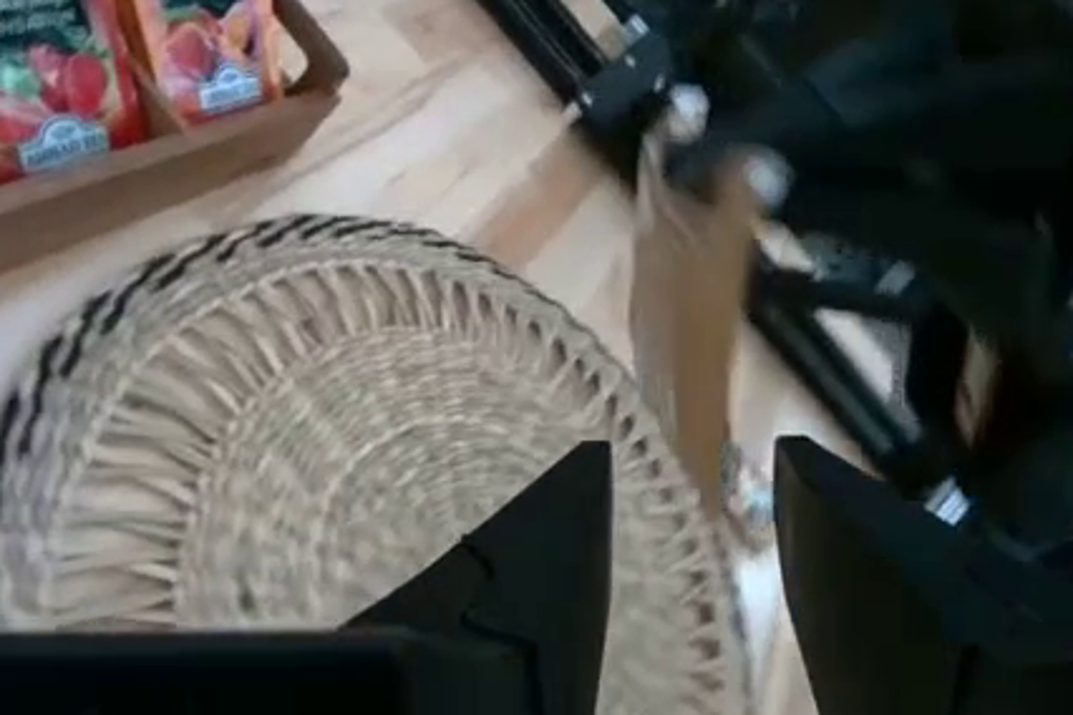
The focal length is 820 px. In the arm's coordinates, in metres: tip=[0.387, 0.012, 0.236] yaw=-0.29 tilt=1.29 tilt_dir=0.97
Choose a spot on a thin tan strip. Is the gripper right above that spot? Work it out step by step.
Thin tan strip: pixel (688, 305)
Going straight down, the gripper lands: below the picture
Error right in the picture ≈ 0.019 m
Error up in the picture ≈ 0.062 m
Picture right, in the arm's axes = (cos(yaw), sin(yaw)) = (cos(-0.29), sin(-0.29)) = (0.958, -0.286)
Picture up, in the arm's axes = (-sin(yaw), cos(yaw)) = (0.286, 0.958)
Move = error right × picture right + error up × picture up = 0.019 × (0.958, -0.286) + 0.062 × (0.286, 0.958) = (0.036, 0.054) m
Goal = tip + move = (0.387, 0.012) + (0.036, 0.054) = (0.423, 0.066) m
Distance to move = √(0.036² + 0.054²) = 0.065 m
Lined up (within 0.02 m)? 0.065 ≥ 0.02, so no
